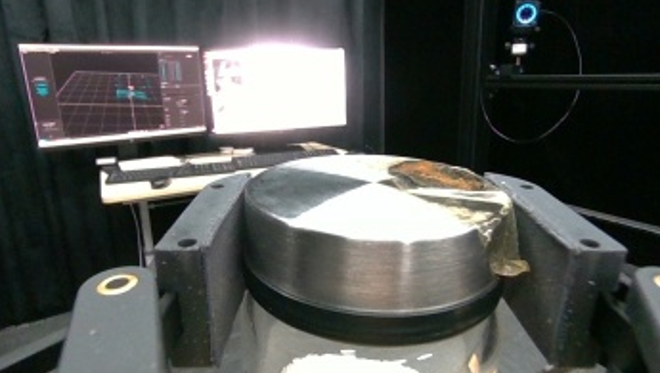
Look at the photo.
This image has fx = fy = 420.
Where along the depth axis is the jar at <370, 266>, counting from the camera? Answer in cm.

7cm or so.

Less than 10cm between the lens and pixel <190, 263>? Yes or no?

Yes

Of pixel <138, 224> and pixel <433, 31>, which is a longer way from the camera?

Pixel <138, 224> is farther.

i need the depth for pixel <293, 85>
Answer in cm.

Approximately 201cm.

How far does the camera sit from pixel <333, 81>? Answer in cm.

Maybe 202cm.

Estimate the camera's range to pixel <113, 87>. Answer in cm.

Roughly 176cm from the viewpoint.

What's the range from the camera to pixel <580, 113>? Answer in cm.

It's 112cm away.

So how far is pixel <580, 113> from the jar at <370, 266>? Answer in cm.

That's roughly 127cm.

